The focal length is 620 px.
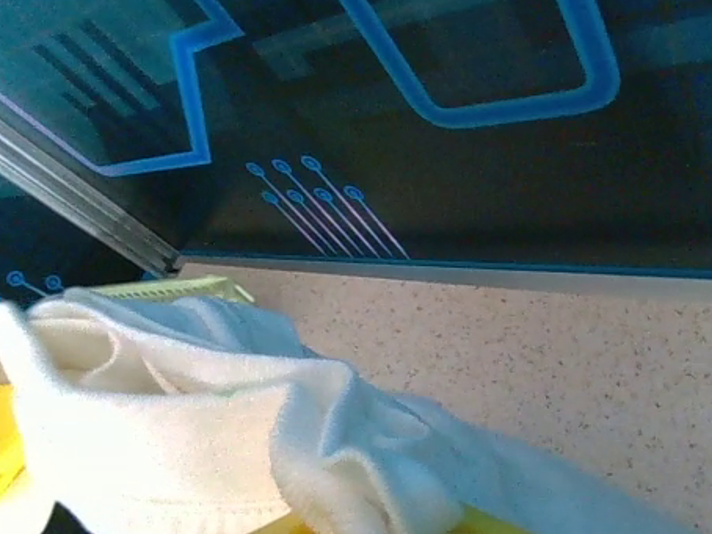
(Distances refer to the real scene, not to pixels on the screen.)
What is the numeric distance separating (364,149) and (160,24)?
0.535ft

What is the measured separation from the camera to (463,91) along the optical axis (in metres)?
0.367

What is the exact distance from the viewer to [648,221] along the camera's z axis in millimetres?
398

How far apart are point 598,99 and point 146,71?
34.1 cm

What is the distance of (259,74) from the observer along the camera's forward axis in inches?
17.16

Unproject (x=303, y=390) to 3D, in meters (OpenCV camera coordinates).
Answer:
(-0.007, 0.018, 0.087)

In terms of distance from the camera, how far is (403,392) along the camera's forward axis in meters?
0.481

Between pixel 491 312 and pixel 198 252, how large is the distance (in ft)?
1.535

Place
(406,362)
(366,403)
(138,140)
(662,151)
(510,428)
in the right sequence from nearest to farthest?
(366,403), (662,151), (510,428), (406,362), (138,140)

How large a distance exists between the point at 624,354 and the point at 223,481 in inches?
14.22

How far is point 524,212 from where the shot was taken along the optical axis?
44.6cm

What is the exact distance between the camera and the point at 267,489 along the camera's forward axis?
9.1cm

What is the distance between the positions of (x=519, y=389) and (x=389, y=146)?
19.6cm

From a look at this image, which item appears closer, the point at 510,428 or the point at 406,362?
the point at 510,428

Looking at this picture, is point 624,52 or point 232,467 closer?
point 232,467

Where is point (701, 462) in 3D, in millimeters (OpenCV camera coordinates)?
(196, 111, 332)

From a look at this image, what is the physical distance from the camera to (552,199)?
42.0 cm

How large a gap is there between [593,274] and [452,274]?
0.122 m

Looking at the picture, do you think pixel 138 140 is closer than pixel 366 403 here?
No

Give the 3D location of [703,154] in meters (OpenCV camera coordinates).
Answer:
(0.190, -0.062, 0.330)

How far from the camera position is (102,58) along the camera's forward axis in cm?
50.3

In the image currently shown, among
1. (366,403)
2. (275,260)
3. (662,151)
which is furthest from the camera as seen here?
(275,260)

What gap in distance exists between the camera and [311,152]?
1.623 ft
